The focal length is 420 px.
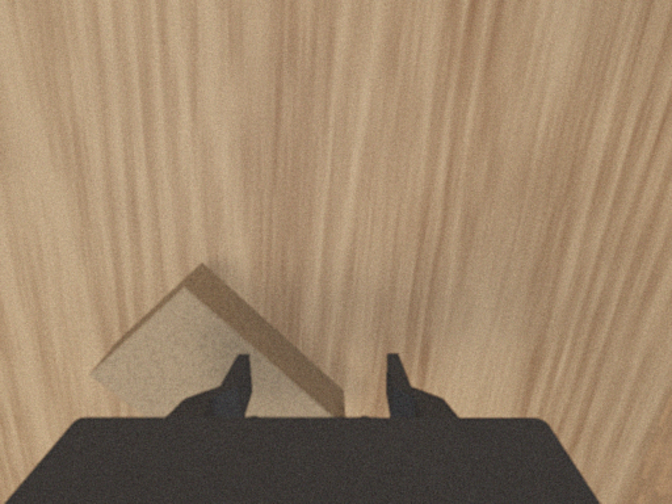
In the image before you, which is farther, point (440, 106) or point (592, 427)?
point (592, 427)

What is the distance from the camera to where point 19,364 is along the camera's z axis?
0.709ft

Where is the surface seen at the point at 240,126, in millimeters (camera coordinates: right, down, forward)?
(-41, -53, 180)

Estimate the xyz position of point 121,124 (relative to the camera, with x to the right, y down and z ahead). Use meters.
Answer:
(-0.090, -0.054, 0.178)

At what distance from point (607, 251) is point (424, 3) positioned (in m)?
0.143

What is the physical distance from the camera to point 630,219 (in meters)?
0.201

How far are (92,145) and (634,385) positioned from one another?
300mm

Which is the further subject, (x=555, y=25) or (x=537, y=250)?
(x=537, y=250)

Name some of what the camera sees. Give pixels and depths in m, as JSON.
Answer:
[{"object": "box", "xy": [205, 352], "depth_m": 0.184}]

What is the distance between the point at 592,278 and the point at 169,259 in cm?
20.7

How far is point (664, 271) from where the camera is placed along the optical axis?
0.211 metres

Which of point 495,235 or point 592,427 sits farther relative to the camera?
point 592,427

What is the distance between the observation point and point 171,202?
19.0 cm

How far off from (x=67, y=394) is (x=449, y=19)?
0.258 m

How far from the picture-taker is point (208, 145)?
7.17 inches

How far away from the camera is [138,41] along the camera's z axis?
0.550ft

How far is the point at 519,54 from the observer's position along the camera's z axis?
0.571 feet

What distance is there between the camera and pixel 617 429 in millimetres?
245
